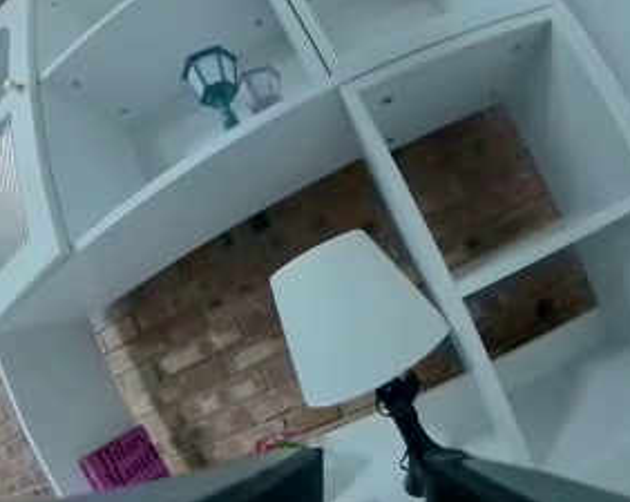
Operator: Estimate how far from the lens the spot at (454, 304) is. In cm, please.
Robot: about 31.4 centimeters
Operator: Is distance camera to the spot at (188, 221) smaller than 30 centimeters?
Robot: no
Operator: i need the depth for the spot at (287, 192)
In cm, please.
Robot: about 60.4 centimeters
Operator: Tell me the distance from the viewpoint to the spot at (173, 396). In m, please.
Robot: about 0.735 meters
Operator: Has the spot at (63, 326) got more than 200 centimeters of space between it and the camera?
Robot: no
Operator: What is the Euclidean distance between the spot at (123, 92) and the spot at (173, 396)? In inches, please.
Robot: about 25.6 inches
